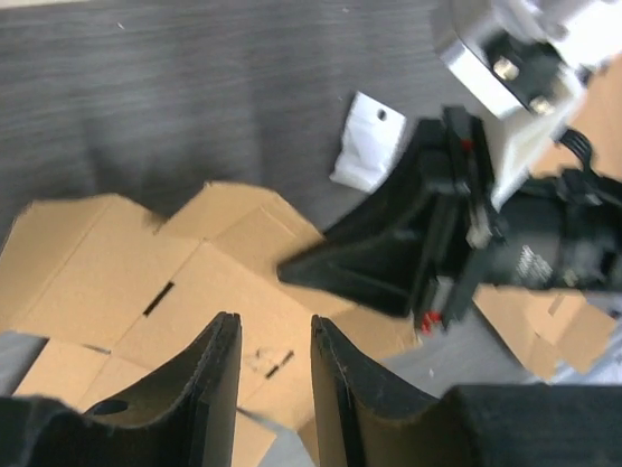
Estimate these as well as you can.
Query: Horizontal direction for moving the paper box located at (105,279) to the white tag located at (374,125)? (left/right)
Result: right
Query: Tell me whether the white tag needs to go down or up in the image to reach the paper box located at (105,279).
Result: down
